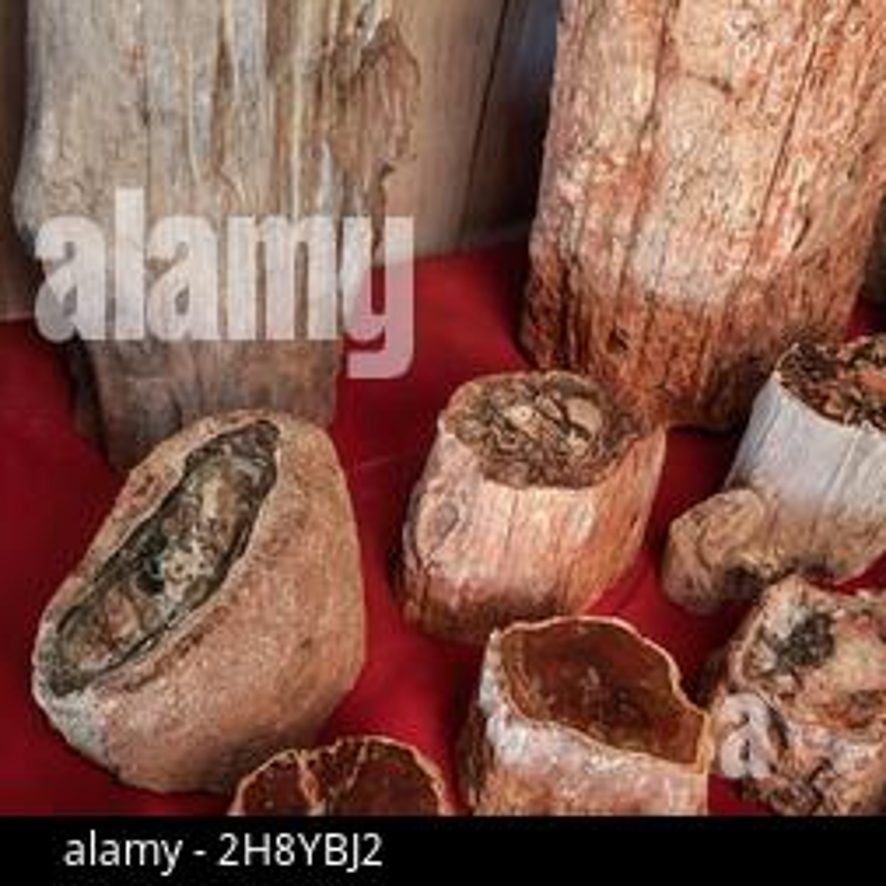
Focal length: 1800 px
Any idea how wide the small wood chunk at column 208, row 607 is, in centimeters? around 19.0 cm
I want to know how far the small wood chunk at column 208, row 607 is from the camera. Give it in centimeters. around 112.7 cm
